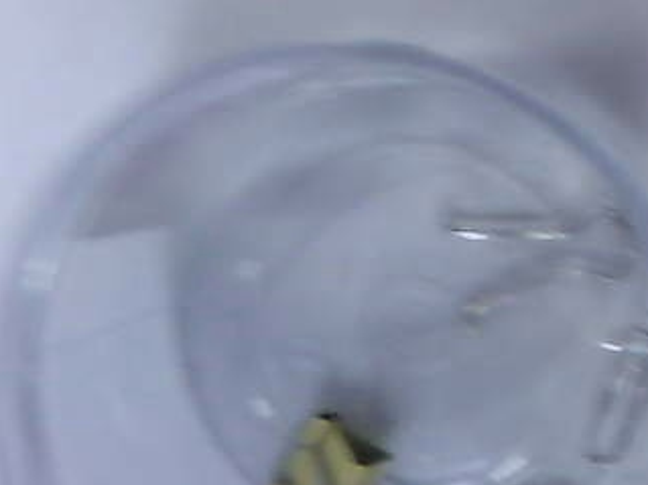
From this vantage point, how far off is the point at x=258, y=49? Reply in plain English.
Answer: Its depth is about 19 cm.
So how far away from us is the point at x=508, y=451 in this picture? Reply in plain English.
Answer: It's 18 cm away.
Depth estimate for the point at x=549, y=210, please. Reply in plain English.
Answer: I'd estimate 18 cm.
How far away from the viewer does the point at x=577, y=254 sit? Reply in plain English.
Answer: Maybe 18 cm.
What is the depth value of the point at x=460, y=331? Reply in plain English.
Answer: The point at x=460, y=331 sits about 18 cm away.
please estimate depth for the point at x=634, y=400
Reply in plain English.
Answer: 18 cm, roughly.
